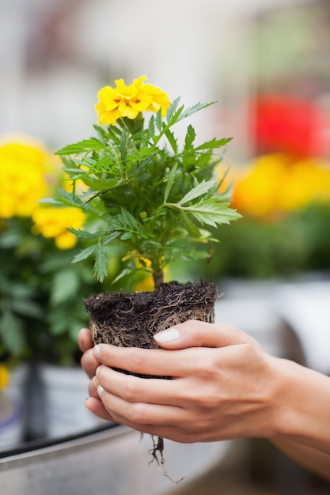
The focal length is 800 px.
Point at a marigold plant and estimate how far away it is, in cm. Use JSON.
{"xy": [146, 182], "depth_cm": 65.2}
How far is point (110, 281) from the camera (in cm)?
92.6
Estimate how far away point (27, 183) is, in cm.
91.7
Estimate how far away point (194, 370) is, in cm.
58.9
